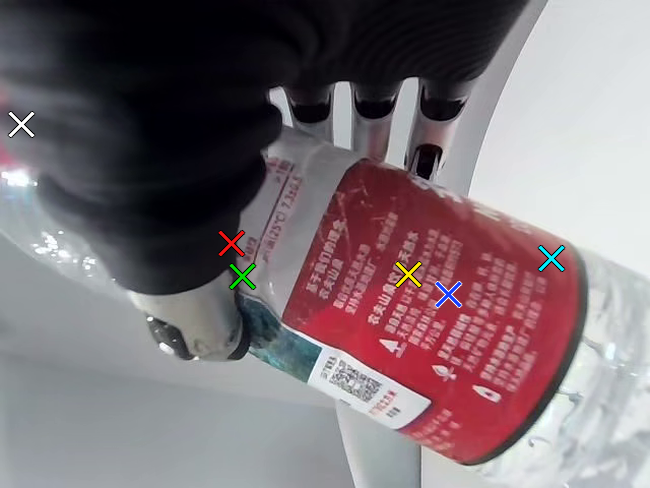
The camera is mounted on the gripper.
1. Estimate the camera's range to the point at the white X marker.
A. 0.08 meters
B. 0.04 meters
B. 0.04 meters
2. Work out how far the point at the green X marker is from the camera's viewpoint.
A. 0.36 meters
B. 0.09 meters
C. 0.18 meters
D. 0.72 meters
B. 0.09 meters
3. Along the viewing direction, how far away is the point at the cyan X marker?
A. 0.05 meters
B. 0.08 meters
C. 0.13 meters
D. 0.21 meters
B. 0.08 meters
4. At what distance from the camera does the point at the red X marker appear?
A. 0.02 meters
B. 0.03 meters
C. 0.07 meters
C. 0.07 meters
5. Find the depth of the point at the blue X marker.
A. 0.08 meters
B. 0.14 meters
A. 0.08 meters
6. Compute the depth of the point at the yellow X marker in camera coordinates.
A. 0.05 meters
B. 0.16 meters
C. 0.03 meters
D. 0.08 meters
D. 0.08 meters
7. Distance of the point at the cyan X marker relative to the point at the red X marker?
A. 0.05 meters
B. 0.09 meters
B. 0.09 meters
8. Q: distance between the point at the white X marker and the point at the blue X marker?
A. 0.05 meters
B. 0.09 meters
B. 0.09 meters
